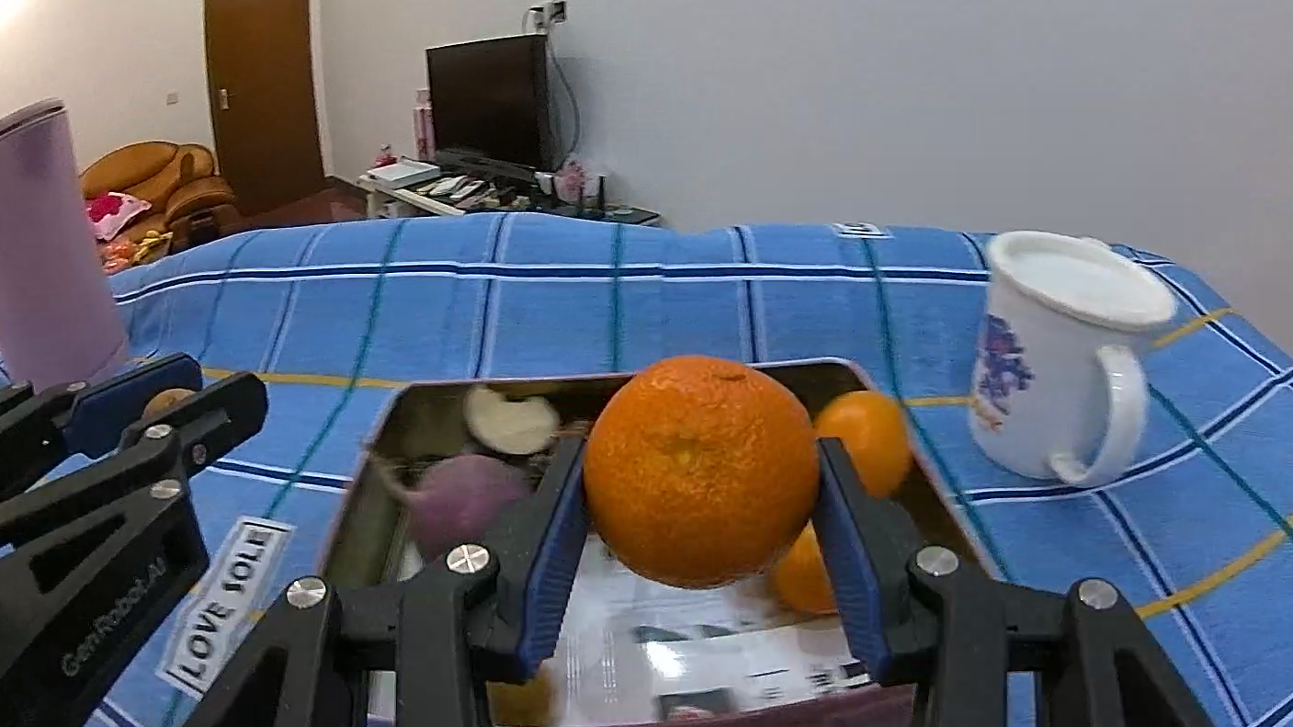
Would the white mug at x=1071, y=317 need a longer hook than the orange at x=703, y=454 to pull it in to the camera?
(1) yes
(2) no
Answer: (1) yes
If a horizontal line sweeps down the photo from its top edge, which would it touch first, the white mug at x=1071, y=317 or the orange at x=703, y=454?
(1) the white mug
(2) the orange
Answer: (1) the white mug
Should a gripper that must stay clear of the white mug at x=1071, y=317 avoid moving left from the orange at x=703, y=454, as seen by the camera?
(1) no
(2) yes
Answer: (1) no
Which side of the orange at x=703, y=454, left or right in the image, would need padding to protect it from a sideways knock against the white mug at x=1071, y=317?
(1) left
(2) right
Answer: (2) right
